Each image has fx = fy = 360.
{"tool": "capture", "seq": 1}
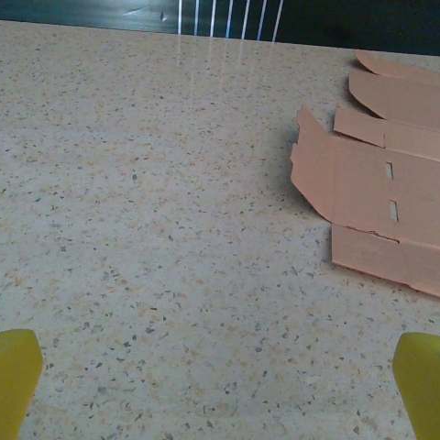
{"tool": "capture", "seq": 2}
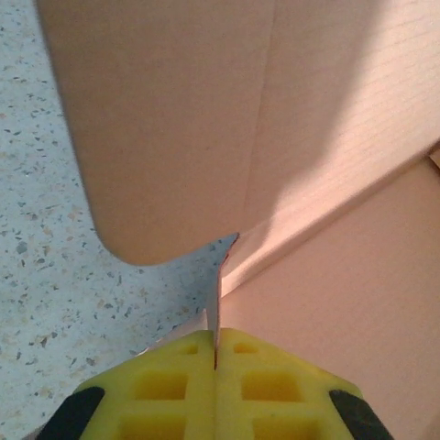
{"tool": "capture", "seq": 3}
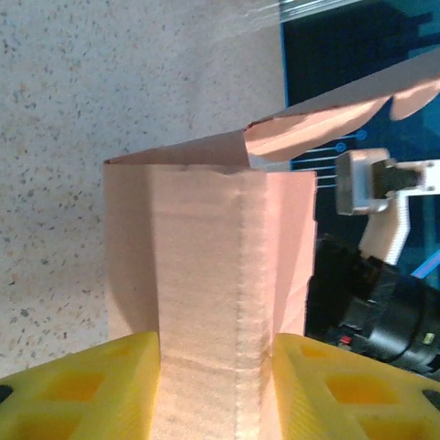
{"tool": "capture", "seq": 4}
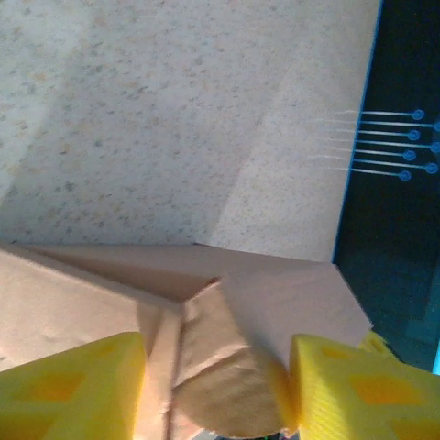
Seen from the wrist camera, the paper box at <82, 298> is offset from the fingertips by four centimetres to the left.
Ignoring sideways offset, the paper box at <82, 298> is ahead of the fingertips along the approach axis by two centimetres.
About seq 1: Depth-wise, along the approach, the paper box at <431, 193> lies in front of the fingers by eighteen centimetres.
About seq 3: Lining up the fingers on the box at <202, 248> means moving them zero centimetres to the left and three centimetres up.
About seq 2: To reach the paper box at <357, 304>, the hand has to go right.
